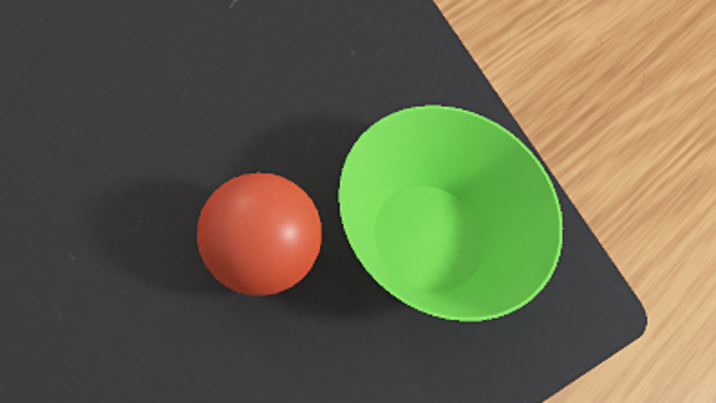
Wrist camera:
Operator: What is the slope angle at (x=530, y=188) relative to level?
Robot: 57°.
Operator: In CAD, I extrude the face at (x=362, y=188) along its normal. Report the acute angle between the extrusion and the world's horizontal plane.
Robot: 33°.
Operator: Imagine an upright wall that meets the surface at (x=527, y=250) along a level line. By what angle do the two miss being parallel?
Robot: 33°.
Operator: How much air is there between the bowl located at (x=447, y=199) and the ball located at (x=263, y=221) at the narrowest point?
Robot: 1.0 cm.
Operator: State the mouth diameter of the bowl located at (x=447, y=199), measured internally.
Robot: 11.1 cm.
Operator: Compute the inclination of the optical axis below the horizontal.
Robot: 61°.
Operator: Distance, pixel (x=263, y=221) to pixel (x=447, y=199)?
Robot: 12.4 cm.
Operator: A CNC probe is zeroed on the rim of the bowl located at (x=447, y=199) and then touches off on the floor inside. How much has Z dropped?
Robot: 3.9 cm.
